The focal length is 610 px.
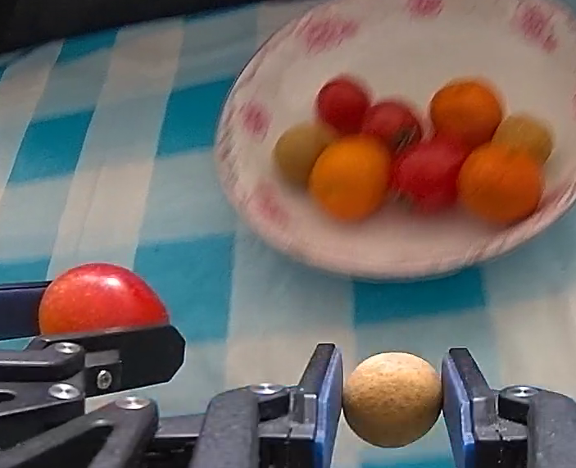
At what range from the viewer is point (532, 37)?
10.67 inches

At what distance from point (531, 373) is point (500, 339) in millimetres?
18

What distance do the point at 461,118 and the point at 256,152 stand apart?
0.316 ft

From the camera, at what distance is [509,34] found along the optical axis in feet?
0.92

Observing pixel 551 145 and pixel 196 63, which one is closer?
pixel 551 145

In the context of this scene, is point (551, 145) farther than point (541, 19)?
No

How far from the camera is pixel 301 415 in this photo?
0.10 m

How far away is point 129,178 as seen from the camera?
33.3cm

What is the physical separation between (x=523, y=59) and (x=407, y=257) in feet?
0.40

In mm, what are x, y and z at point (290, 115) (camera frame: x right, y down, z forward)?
(1, -59, 302)

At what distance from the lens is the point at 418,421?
132 millimetres

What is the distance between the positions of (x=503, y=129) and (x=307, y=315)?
4.44 inches

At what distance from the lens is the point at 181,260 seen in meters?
0.29

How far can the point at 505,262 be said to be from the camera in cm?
23.6

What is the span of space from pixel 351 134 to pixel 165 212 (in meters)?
0.10

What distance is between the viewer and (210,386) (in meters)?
0.25

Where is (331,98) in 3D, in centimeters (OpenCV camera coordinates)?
(1.9, -6.2, 27.5)

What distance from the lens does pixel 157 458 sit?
0.297 ft

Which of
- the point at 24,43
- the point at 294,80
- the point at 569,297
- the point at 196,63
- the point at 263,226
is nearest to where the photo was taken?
the point at 569,297

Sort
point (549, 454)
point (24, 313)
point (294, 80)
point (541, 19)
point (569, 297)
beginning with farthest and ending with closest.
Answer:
point (294, 80) > point (541, 19) > point (569, 297) > point (24, 313) > point (549, 454)

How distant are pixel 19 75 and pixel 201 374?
305 mm

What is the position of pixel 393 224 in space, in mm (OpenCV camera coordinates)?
(44, -4, 251)

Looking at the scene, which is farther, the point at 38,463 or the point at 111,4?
the point at 111,4
